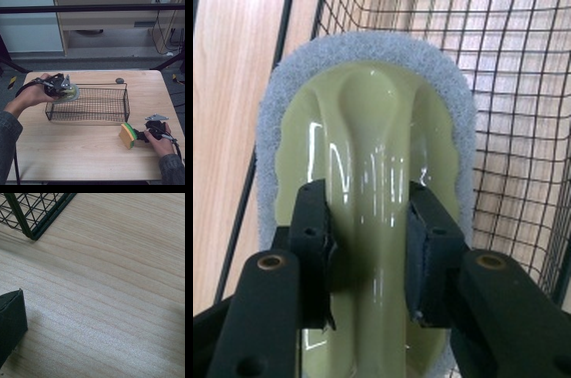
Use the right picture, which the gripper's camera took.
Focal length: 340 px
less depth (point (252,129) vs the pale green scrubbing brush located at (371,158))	The pale green scrubbing brush located at (371,158)
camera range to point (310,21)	28.4 cm
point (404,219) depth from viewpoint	9.1 cm
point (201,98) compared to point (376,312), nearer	Point (376,312)
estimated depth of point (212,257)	32.0 cm
